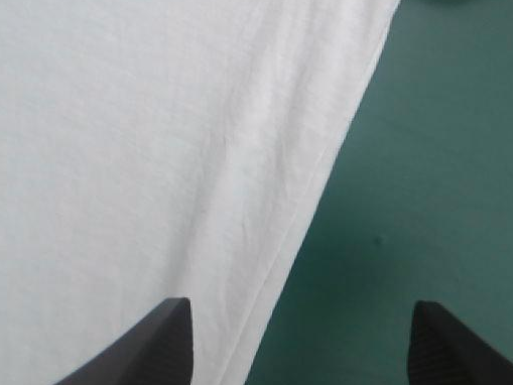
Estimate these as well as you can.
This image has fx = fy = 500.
Input: Looking at this frame, how far are the fingertips from the T-shirt at x=126, y=168?
A. 13.0 cm
B. 6.5 cm
Output: A. 13.0 cm
